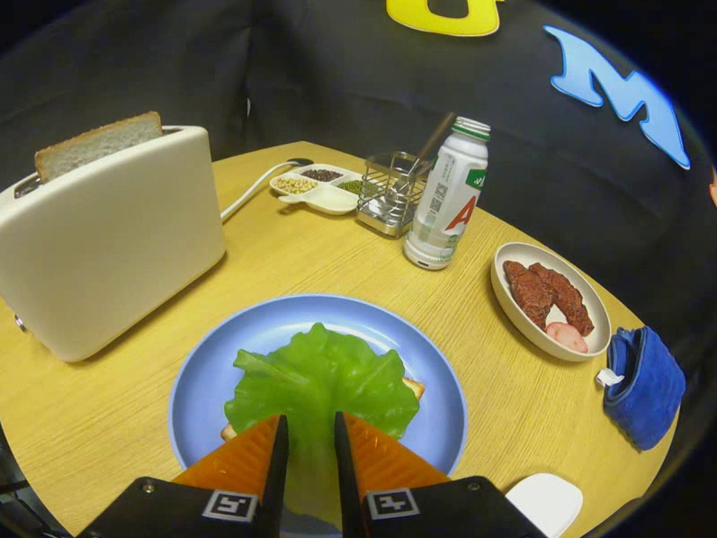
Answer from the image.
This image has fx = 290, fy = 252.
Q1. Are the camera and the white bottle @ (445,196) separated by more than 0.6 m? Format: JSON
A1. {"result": false}

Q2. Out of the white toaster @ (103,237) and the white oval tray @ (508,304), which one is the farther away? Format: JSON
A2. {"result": "white oval tray"}

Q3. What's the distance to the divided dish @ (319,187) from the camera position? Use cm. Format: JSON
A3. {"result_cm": 44.8}

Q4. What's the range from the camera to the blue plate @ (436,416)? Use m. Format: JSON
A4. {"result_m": 0.179}

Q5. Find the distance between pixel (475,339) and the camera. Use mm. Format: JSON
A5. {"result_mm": 266}

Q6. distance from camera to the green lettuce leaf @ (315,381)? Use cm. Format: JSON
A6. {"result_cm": 15.6}

